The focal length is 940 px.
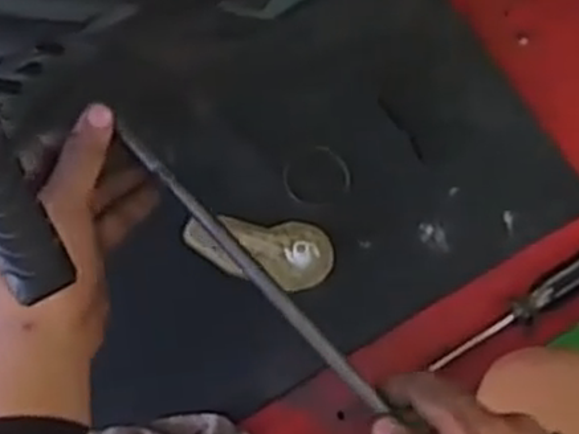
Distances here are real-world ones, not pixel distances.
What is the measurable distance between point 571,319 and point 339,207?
208 millimetres

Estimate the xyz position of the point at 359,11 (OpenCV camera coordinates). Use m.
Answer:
(0.060, -0.176, 0.818)

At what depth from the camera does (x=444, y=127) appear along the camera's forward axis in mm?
814

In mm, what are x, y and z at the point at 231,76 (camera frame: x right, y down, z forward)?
(-50, -120, 804)

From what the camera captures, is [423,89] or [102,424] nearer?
[102,424]

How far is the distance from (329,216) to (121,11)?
14.73 inches

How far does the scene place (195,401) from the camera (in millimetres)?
728

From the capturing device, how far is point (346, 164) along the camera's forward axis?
0.799 metres

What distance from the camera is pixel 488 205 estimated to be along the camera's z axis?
79.5 centimetres

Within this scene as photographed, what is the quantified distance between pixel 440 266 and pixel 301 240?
115mm

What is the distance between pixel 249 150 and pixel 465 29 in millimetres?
216

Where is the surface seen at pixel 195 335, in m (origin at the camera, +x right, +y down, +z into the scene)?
(-0.074, 0.093, 0.728)

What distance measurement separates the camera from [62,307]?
0.452 meters

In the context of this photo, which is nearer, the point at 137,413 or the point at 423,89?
the point at 137,413

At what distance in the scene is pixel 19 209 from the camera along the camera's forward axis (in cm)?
37.5

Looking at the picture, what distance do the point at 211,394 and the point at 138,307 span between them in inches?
3.51

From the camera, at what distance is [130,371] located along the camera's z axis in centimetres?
72.4

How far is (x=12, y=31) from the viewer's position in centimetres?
39.6

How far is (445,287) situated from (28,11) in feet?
1.520

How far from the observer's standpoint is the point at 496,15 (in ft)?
2.794
